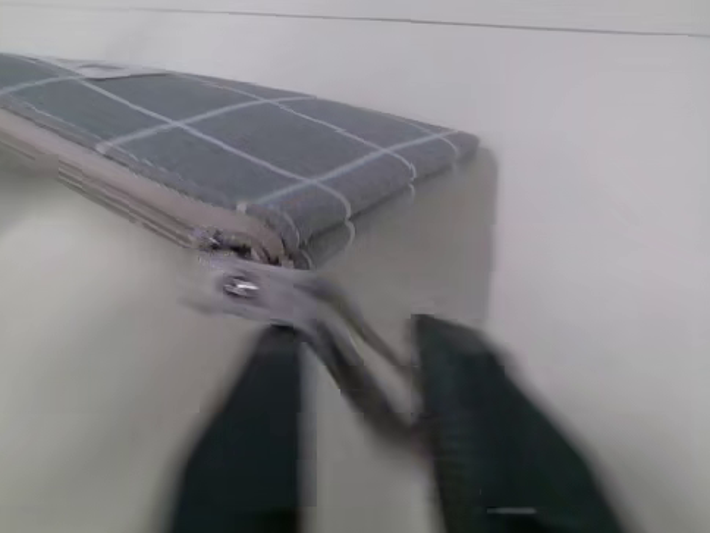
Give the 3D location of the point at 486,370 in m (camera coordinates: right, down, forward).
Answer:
(0.017, 0.014, 0.078)

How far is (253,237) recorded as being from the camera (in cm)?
9.5

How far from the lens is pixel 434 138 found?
0.187 m

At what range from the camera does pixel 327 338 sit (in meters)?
0.090

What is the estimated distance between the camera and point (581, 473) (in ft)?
0.220

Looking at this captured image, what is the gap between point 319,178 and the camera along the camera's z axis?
0.407 feet

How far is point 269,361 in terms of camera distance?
0.252 ft

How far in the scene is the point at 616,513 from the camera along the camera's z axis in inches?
2.53

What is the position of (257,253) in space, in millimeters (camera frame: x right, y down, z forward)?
(-16, -2, 95)

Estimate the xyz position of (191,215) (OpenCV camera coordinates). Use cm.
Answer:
(-2.8, -0.9, 9.8)

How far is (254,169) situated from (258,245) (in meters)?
0.032

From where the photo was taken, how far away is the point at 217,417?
0.226 feet

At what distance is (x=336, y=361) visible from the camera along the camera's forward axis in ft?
0.312
